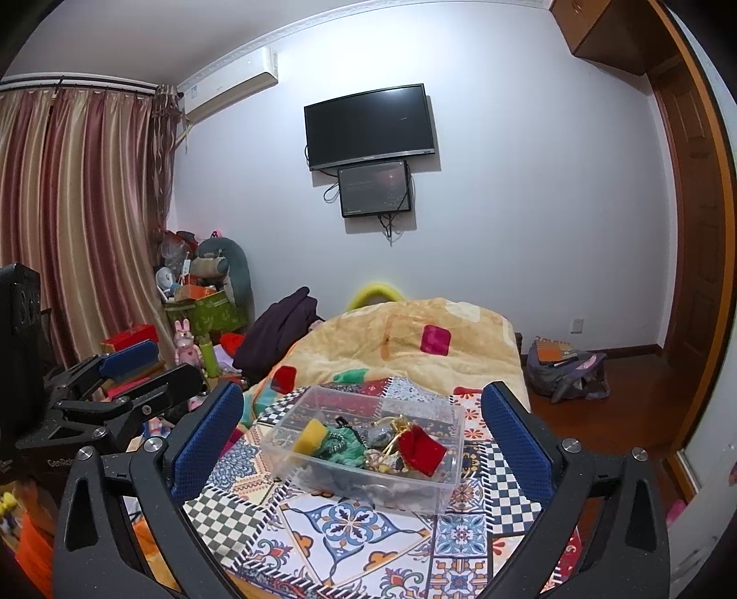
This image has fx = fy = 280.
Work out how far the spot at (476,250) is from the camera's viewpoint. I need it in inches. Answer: 57.7 in.
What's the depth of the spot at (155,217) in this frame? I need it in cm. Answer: Depth: 171.1 cm.
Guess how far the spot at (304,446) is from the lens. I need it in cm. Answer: 31.1 cm from the camera.
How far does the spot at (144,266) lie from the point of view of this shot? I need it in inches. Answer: I'd estimate 60.8 in.
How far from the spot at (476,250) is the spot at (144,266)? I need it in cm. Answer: I get 212.9 cm.
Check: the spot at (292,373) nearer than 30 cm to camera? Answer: No.
